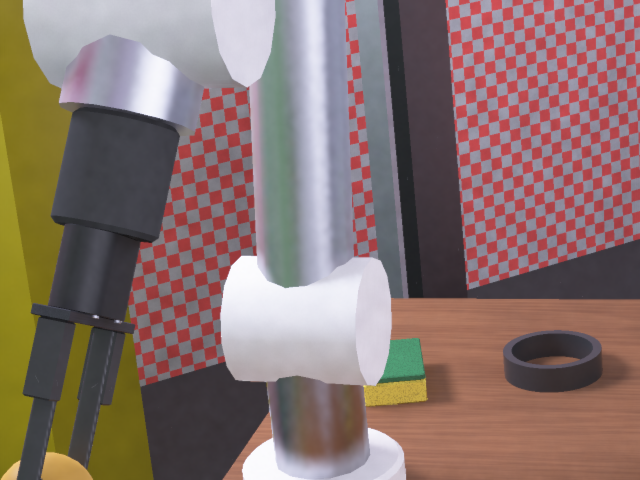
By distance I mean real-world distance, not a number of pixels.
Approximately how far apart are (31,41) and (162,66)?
0.251 feet

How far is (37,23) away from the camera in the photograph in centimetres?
92.2

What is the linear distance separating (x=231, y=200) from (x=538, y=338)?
2.408 metres

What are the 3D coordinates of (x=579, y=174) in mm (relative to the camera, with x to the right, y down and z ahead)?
(684, -173, 4470)

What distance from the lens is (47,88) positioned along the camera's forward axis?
2819mm

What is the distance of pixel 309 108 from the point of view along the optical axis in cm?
129.2

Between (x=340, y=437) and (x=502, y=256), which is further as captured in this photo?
(x=502, y=256)

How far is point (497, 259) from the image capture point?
173.49 inches

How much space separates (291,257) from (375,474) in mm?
192

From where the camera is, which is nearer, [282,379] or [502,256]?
[282,379]

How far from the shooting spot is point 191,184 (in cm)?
392.7

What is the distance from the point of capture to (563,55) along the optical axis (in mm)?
4352

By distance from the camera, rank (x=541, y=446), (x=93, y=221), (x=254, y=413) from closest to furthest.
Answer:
(x=93, y=221) → (x=541, y=446) → (x=254, y=413)

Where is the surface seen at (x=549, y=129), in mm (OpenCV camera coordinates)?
(594, -286, 4387)

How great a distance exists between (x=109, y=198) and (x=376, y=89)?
1611mm

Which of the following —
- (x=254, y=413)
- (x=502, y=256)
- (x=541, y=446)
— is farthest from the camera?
(x=502, y=256)

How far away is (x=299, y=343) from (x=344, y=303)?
4.8 cm

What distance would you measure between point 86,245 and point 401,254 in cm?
169.8

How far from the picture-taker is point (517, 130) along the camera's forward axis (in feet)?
14.234

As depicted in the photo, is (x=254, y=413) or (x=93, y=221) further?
(x=254, y=413)

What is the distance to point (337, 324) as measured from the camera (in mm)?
1293

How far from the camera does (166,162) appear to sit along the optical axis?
36.69 inches

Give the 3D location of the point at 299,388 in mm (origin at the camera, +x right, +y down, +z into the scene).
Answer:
(-16, 117, 1332)
